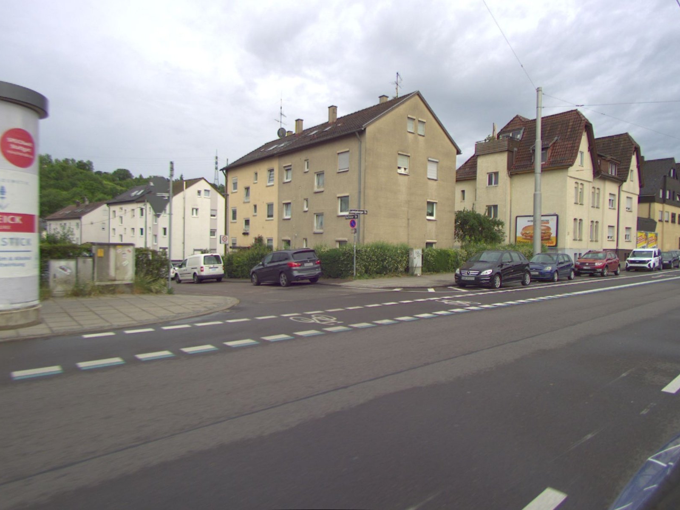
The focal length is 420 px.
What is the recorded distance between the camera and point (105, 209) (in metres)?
77.1

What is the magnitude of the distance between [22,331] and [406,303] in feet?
29.2

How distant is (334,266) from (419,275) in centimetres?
462

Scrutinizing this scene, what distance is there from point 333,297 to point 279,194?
797 inches

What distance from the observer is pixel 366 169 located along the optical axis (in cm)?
2505

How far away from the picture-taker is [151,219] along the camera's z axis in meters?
57.6

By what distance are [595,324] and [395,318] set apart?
13.7ft

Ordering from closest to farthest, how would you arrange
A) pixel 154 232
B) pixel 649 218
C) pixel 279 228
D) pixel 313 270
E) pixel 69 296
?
pixel 69 296 < pixel 313 270 < pixel 279 228 < pixel 649 218 < pixel 154 232

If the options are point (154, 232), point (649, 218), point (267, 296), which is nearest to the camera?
point (267, 296)

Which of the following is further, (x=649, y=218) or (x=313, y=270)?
(x=649, y=218)

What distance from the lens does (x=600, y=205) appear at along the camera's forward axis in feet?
137

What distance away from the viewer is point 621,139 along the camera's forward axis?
47.0 metres

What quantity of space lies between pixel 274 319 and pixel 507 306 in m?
6.45

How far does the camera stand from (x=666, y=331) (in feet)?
27.3

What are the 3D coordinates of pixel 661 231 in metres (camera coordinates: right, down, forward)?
(39.62, -2.79, 53.82)

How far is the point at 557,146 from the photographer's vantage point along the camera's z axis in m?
38.2

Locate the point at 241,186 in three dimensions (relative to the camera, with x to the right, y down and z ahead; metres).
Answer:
(-8.88, -5.93, 37.45)

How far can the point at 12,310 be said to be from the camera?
7.33 m

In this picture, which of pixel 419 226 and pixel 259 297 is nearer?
pixel 259 297

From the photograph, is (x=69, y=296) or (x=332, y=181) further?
(x=332, y=181)

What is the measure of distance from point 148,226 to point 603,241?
181 feet

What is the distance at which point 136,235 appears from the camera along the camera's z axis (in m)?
60.4

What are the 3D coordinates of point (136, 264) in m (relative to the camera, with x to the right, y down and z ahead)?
(-6.32, 0.28, 12.84)
